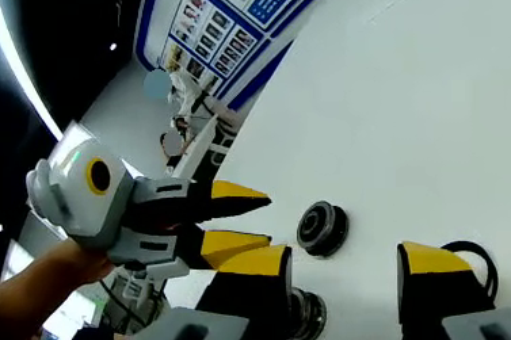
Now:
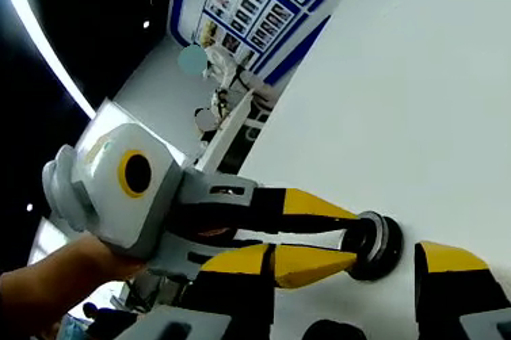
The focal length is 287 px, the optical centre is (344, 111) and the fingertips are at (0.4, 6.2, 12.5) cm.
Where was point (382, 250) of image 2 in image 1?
[329, 232]
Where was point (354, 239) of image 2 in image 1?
[308, 225]
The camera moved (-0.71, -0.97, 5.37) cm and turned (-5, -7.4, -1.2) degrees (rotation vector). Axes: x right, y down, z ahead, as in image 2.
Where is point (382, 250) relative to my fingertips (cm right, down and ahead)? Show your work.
Same point in image 1: (329, 232)
Lens distortion: too large to triangulate
Depth by eye ≈ 14.7 cm
Right of the camera ≈ 2.1 cm
Down from the camera ≈ 7.8 cm
Offset = (right, down, depth) - fingertips = (2.1, 7.8, 14.7) - (0.4, 6.2, 12.5) = (1.7, 1.6, 2.2) cm
If I closed now, would that point be between the fingertips? no
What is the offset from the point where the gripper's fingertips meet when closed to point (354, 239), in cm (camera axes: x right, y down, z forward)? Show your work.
Same point in image 1: (308, 225)
Lens distortion: small
With the camera's turn undone = (308, 225) rotated by (5, 7.4, 1.2) degrees = (344, 196)
Disparity in y = 196 - 239 = -43 px
Pixels from centre = 196 - 111 = 85 px
Depth = (focal length × move down - pixels from centre × move ahead) / disparity = (287 × (-0.97) - 85 × 5.37) / (-43) = (-278.39 - 456.45) / (-43) = -734.84 / (-43) = 17.1 cm
Right of the camera ≈ 0.6 cm
Down from the camera ≈ 8.1 cm
Offset = (right, down, depth) - fingertips = (0.6, 8.1, 17.1) - (0.4, 6.2, 12.5) = (0.2, 1.9, 4.6) cm
If I closed now, would that point be between the fingertips? no
